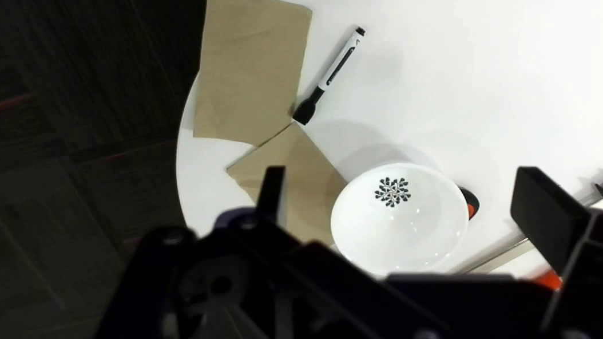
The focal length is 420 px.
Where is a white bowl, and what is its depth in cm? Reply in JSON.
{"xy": [399, 219], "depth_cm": 50.1}
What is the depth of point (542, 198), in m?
0.138
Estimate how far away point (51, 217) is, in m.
1.333
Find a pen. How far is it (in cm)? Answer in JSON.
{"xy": [307, 107], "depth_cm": 44.5}
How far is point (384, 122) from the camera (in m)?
0.474
